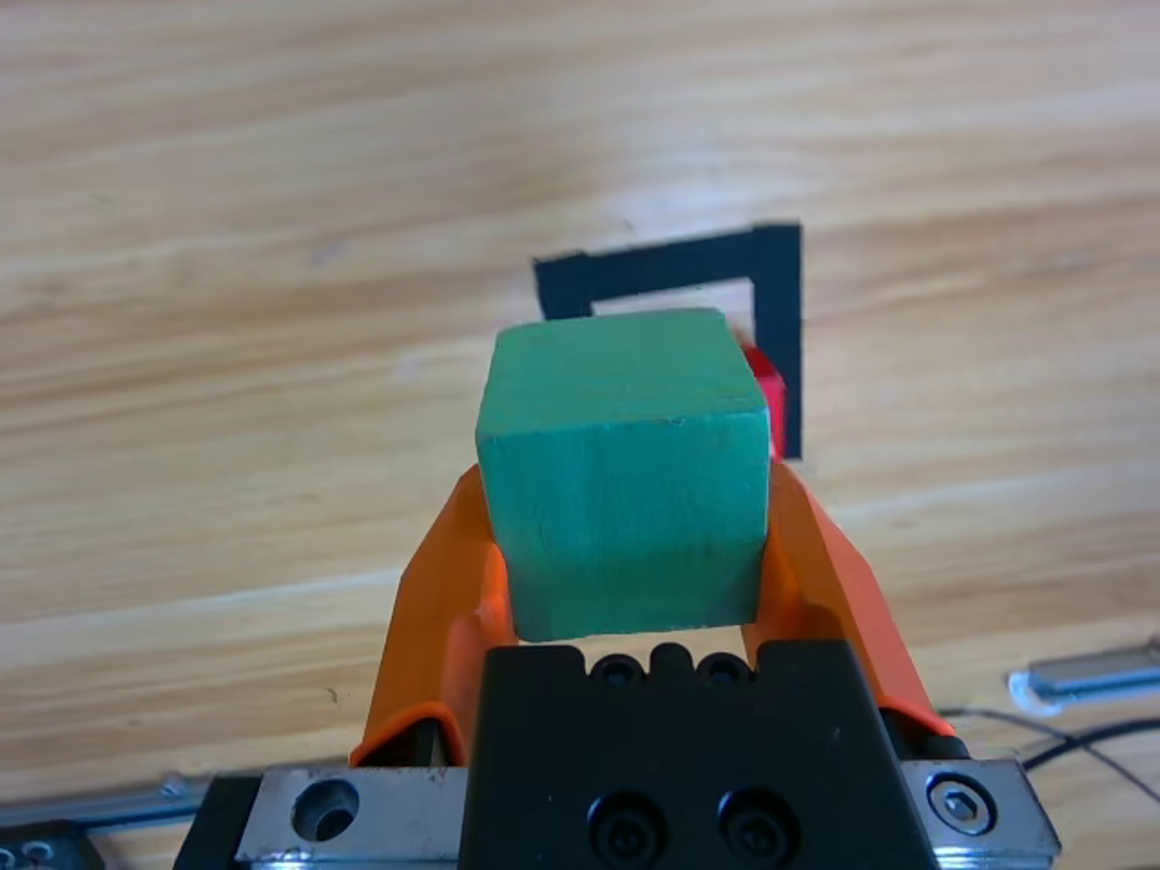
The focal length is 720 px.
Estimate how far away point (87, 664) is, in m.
0.345
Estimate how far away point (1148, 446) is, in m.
0.317
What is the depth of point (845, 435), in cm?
30.8
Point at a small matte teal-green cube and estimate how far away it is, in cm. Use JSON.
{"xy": [622, 434], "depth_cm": 10.3}
